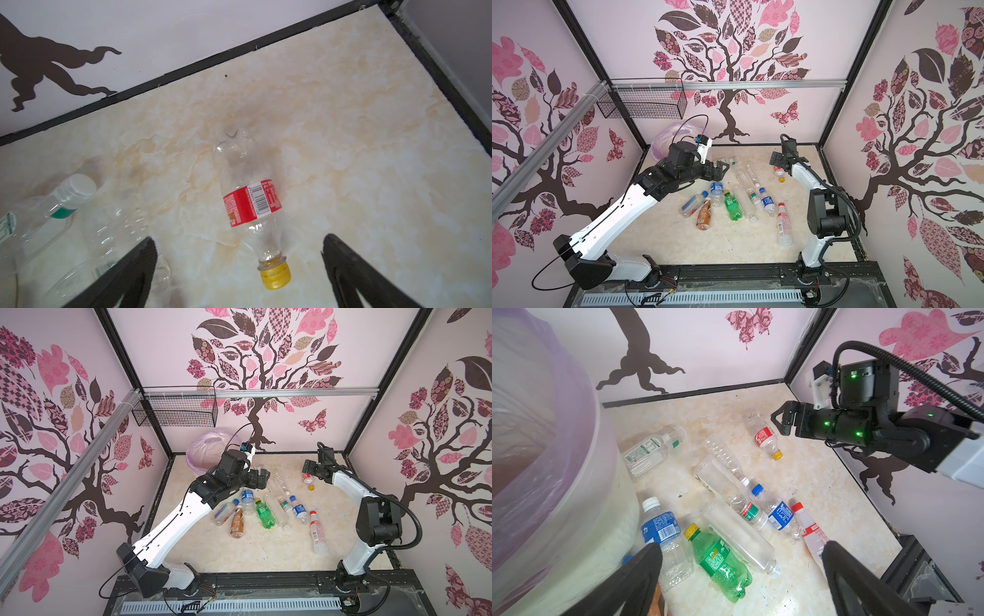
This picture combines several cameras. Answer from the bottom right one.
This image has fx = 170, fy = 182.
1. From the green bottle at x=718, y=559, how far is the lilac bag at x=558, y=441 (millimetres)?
around 298 millimetres
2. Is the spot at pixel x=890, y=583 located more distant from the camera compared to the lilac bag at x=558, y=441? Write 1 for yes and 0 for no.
1
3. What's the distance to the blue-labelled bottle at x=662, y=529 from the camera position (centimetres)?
around 32.3 centimetres
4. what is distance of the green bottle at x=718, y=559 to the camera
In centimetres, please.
around 32.9 centimetres
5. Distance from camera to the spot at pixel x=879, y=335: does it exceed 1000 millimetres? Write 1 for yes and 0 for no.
0
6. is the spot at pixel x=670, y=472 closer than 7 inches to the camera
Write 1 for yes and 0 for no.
0
